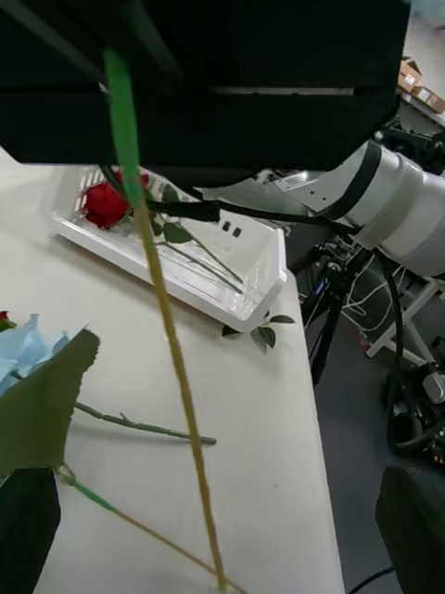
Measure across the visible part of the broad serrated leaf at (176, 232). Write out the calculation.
Physical size: about 4.1 cm
Opposite edges: (164, 232), (188, 232)
Size in pixels = 188 - 164 = 24 px
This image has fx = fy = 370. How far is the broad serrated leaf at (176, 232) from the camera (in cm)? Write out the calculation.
Depth = focal length * physical size / size in pixels = 370 * 4.1 / 24 = 63.2 cm
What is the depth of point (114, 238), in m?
0.614
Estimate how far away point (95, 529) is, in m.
0.276
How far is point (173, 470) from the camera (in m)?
0.347
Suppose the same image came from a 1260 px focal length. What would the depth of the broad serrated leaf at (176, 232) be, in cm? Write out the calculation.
Depth = focal length * physical size / size in pixels = 1260 * 4.1 / 24 = 215.2 cm
